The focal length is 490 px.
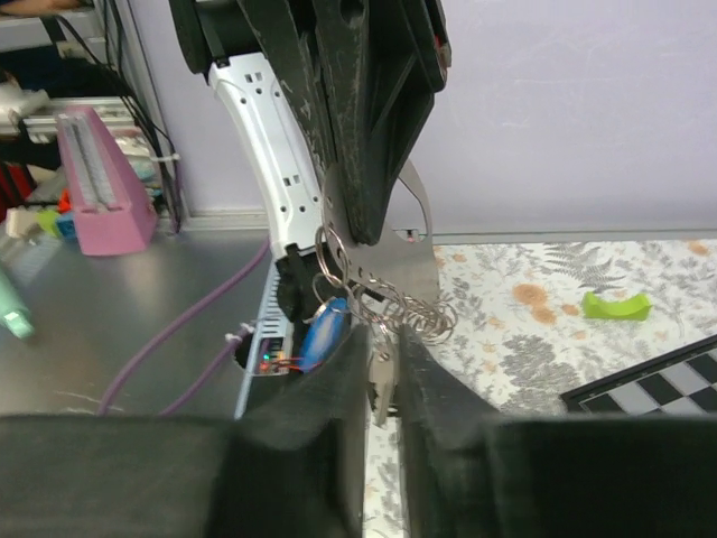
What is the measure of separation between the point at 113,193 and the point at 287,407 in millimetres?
718

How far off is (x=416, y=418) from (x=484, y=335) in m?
0.528

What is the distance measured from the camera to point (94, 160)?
678 millimetres

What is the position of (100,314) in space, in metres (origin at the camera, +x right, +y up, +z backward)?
(-0.331, -0.059, -0.636)

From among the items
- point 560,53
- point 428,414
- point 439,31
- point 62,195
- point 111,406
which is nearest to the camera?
point 428,414

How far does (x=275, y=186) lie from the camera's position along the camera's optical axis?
1.547ft

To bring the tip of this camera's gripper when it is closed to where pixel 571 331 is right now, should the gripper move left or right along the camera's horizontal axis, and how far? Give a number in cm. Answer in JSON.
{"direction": "right", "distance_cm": 25.6}

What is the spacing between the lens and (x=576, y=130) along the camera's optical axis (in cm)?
72.8

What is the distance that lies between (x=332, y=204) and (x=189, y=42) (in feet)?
1.189

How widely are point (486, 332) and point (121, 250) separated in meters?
0.542

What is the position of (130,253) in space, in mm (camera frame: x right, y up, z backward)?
(-341, 22, -742)

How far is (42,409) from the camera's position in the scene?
0.523 meters

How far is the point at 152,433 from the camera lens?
34 mm

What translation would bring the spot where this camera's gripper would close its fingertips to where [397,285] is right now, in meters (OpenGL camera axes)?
(0.009, 0.013, -0.057)

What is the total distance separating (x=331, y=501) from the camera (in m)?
0.064

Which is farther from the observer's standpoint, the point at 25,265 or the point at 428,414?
the point at 25,265

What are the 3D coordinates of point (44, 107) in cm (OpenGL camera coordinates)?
(-74.4, 38.4, -118.4)

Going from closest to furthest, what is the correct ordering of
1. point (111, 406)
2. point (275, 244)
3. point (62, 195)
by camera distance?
point (275, 244) → point (111, 406) → point (62, 195)

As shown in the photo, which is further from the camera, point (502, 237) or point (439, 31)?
point (502, 237)

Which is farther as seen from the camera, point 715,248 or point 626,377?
point 715,248

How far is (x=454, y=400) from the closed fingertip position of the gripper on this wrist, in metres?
0.063

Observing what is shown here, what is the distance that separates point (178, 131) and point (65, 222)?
226 millimetres

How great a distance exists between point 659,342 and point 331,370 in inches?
23.28

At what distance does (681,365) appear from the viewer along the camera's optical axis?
506 mm

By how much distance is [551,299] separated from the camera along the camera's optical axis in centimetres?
62.8

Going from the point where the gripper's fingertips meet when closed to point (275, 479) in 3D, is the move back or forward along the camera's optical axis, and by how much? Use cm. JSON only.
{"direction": "back", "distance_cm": 10.2}

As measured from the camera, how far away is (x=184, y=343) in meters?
0.592
